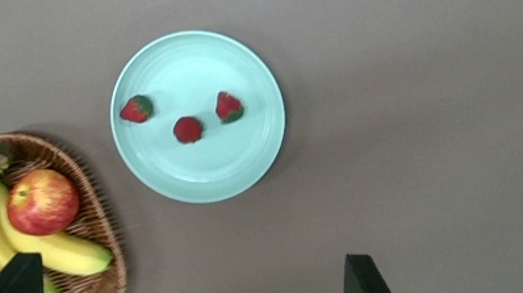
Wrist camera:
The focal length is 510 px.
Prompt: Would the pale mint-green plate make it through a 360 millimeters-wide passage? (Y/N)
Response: Y

